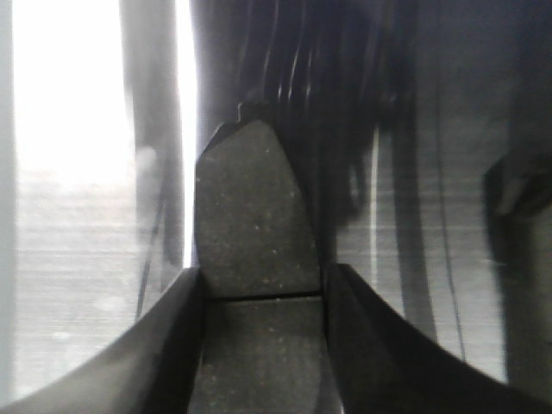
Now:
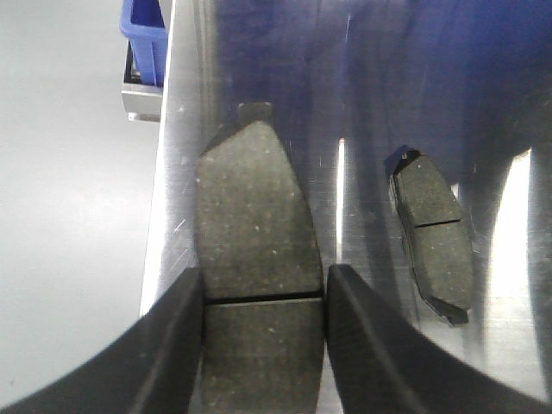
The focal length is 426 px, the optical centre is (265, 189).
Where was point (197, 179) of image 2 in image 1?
moved
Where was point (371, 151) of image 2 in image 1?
[450, 149]
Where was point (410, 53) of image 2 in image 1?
out of view
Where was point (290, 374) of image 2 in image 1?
moved
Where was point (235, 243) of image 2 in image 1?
moved
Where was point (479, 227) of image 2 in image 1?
out of view
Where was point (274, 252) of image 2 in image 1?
moved
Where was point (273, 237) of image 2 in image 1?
moved
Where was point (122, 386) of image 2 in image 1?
on the gripper
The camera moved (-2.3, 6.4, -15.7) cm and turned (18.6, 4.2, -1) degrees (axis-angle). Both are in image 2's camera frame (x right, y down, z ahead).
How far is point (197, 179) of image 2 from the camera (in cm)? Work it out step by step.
Same point in image 1: it moved, so can't triangulate
Depth ≈ 12.4 cm
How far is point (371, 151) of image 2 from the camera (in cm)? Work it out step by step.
Same point in image 1: (450, 149)
Lens distortion: small
Corrected for the turn = (450, 149) rotated by (-18.6, -4.2, 1) degrees = (417, 291)
Shift in y = 291 − 151 = 140 px
Pixels from centre = 291 − 189 = 102 px
Depth = (focal length × move down − pixels from centre × move ahead) / shift = (426 × 6.4 − 102 × (-15.7)) / 140 = (2726.4 − (-1601.4)) / 140 = 4327.8 / 140 = 30.9 cm
